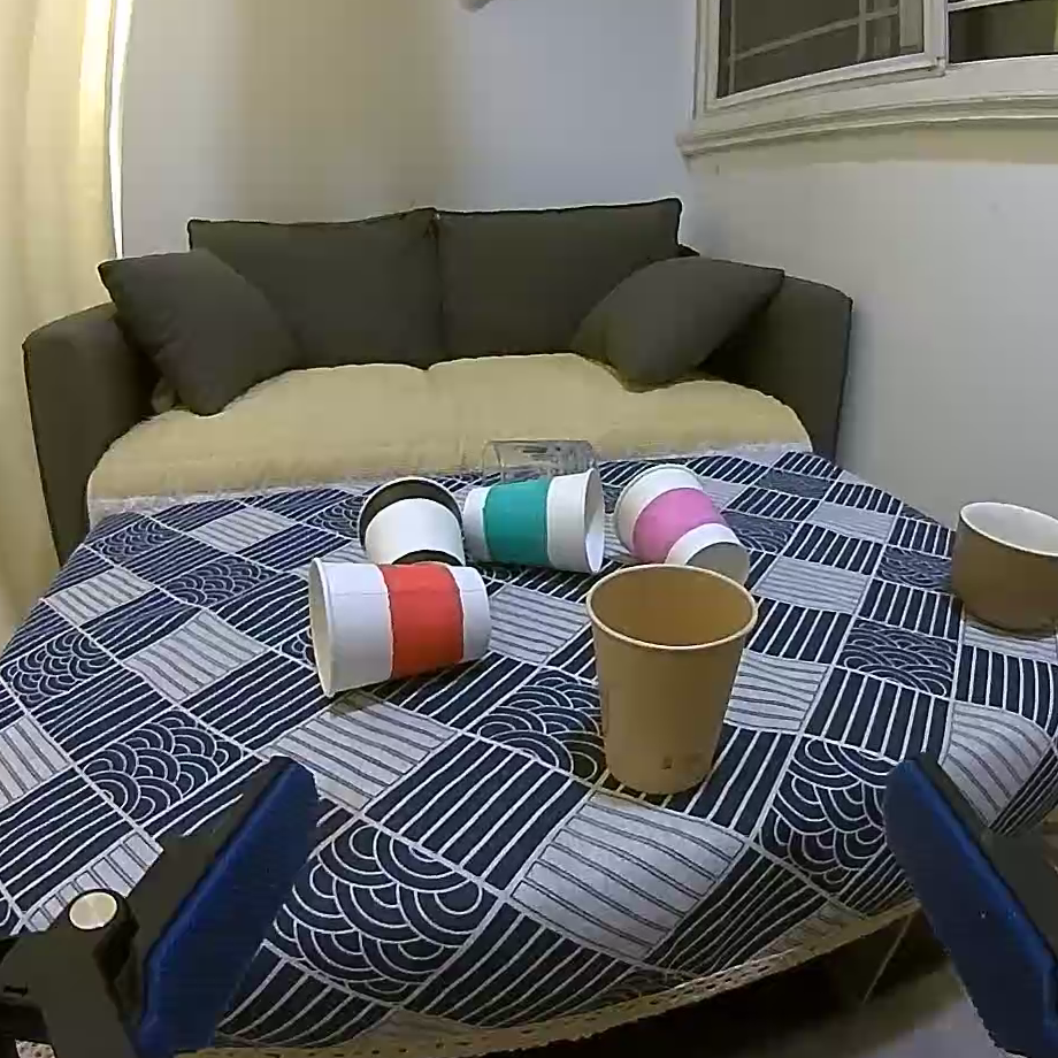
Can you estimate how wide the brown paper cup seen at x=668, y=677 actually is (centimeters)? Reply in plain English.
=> The breadth of the brown paper cup seen at x=668, y=677 is about 5.7 cm.
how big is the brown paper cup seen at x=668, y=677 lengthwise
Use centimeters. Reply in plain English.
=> The actual length of the brown paper cup seen at x=668, y=677 is close to 10.3 cm.
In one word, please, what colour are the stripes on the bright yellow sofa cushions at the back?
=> None; they're plain dark grey.
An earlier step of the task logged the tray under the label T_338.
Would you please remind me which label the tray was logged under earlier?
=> The tray was logged under the label T_338.
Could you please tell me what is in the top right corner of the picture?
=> It is a window with a pale frame.
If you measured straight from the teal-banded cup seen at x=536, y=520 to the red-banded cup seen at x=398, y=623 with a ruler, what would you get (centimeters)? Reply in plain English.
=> The teal-banded cup seen at x=536, y=520 and the red-banded cup seen at x=398, y=623 are 15.4 cm apart.
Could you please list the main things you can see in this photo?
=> Cups, patterned cloth, sofa, cushions, window, gripper jaws
